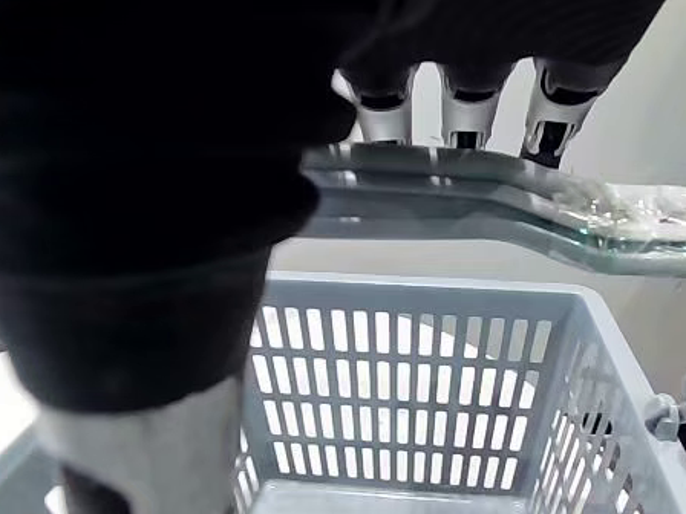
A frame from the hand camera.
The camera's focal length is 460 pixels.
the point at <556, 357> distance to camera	30.4 cm
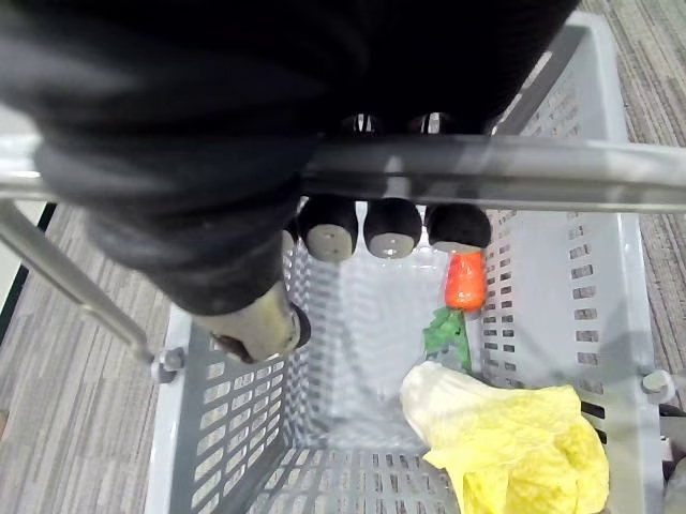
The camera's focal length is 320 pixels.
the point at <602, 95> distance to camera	20.0 cm
